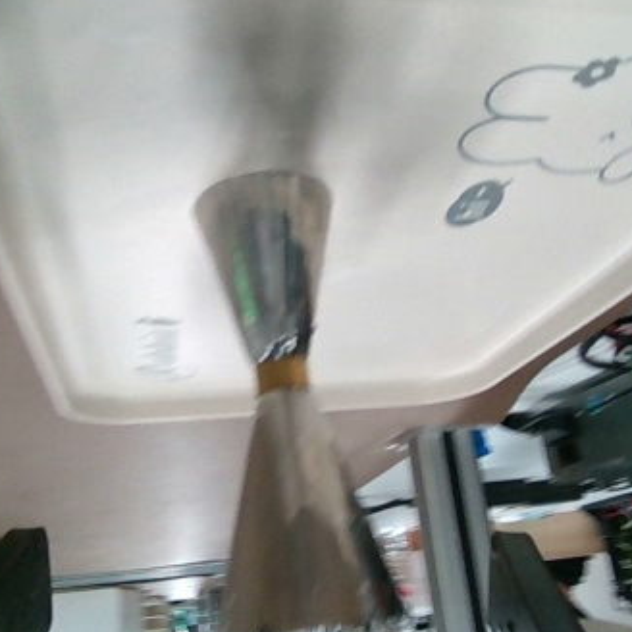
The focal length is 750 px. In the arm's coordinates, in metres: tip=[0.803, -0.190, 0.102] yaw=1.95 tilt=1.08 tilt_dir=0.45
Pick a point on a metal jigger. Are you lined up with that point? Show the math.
Metal jigger: at (303, 559)
Spot straight below the gripper: (260, 482)
Gap right in the image ≈ 0.008 m
Gap up in the image ≈ 0.016 m (measured parallel to the ground, though from here the point appears below the landing spot)
Image right, in the arm's axes = (cos(yaw), sin(yaw)) = (cos(1.95), sin(1.95)) = (-0.370, 0.929)
Image up, in the arm's axes = (-sin(yaw), cos(yaw)) = (-0.929, -0.370)
Move = gap right · image right + gap up · image up = 0.008 · (-0.370, 0.929) + 0.016 · (-0.929, -0.370) = (-0.018, 0.002) m
Target = tip + move = (0.803, -0.190) + (-0.018, 0.002) = (0.785, -0.188) m
Distance to move = √((-0.018)² + 0.002²) = 0.018 m
Lined up (within 0.02 m)? 0.018 < 0.02, so yes
